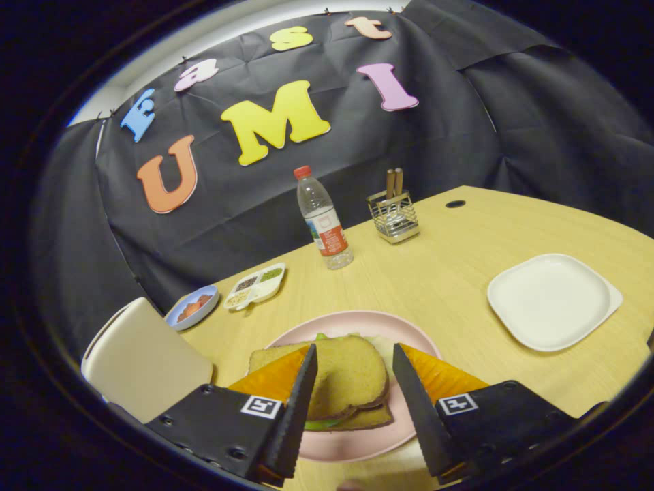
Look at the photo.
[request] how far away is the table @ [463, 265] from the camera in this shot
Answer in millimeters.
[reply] 273 millimeters
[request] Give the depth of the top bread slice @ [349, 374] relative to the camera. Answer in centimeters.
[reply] 14.1 centimeters
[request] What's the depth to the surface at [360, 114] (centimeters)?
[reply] 67.7 centimeters
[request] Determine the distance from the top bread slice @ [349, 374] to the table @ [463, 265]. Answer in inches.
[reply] 9.4 inches
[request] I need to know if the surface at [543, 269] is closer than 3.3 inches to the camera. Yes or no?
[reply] No
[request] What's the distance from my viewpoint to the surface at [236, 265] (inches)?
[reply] 31.7 inches
